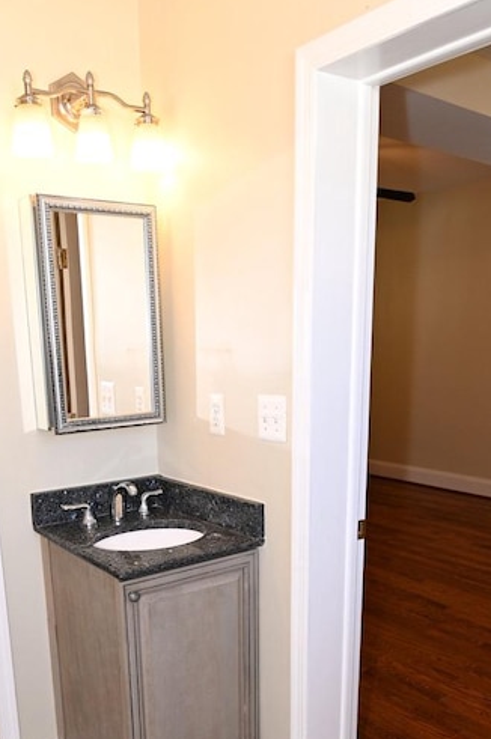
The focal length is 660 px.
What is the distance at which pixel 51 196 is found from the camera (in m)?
2.10

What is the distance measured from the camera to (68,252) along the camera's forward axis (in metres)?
2.12

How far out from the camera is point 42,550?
209cm

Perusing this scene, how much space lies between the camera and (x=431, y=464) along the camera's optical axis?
650cm

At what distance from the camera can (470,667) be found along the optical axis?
278cm

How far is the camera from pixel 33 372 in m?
2.08

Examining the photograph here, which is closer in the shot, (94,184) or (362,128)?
(362,128)

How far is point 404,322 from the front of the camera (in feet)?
22.2

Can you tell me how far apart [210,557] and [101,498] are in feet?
1.99

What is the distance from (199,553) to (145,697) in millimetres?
434

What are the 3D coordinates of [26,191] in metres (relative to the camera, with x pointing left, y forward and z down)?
(0.67, 2.11, -0.52)

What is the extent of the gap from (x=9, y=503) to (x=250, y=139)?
1.29 meters

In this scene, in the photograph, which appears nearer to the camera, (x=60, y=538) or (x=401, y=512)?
(x=60, y=538)

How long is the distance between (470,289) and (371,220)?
15.2 ft

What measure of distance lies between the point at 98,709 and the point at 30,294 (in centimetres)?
129

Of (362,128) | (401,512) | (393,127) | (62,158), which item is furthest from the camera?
(401,512)

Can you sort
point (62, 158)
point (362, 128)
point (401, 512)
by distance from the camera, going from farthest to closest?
1. point (401, 512)
2. point (62, 158)
3. point (362, 128)

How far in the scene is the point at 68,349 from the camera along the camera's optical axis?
2.11 metres

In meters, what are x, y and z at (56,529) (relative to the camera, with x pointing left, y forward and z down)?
(0.62, 2.07, 0.53)

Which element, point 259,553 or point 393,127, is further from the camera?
point 393,127

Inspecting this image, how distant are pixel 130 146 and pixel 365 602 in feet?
8.40

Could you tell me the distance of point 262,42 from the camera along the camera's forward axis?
6.15 ft

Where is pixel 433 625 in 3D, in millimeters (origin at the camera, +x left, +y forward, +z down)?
(-959, 3212, 1312)
